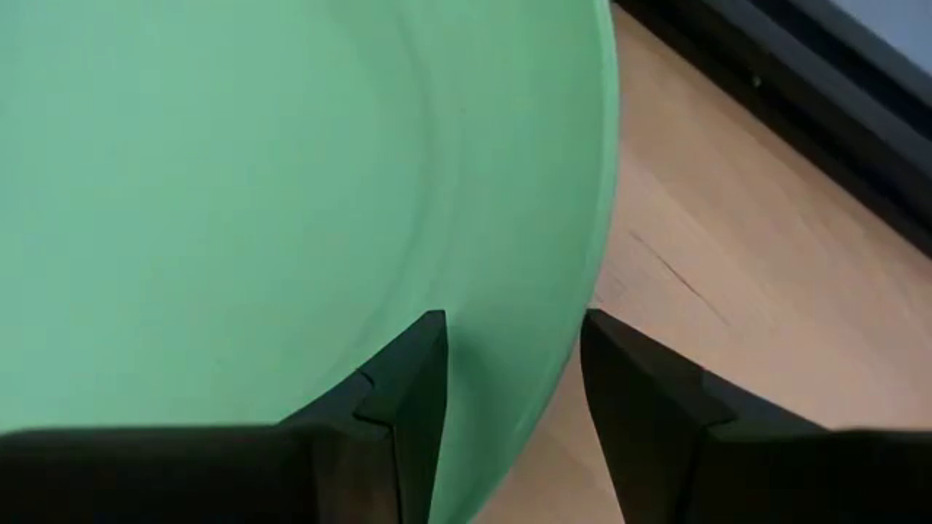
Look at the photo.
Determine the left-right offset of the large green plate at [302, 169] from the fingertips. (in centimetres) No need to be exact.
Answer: Left: 5 centimetres.
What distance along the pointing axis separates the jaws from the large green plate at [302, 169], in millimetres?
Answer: 25 millimetres.
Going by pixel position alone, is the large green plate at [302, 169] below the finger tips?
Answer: No.
